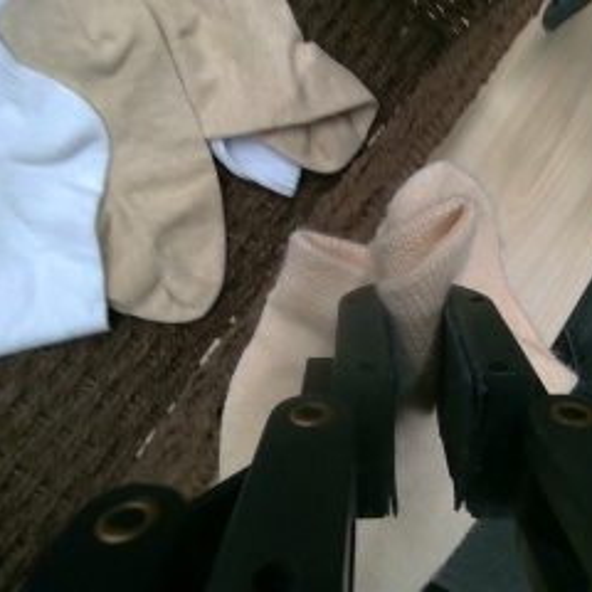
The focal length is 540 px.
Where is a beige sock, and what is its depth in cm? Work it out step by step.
Location: (270, 92)
Edges: (200, 125), (297, 33)
Size in pixels = √((297 − 200)² + (125 − 33)²) = 134 px
Real size ≈ 6.4 cm
Depth = focal length × real size / size in pixels = 540 × 6.4 / 134 = 25.8 cm
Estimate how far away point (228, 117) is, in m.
0.260
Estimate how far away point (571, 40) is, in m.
0.347
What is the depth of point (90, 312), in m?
0.243
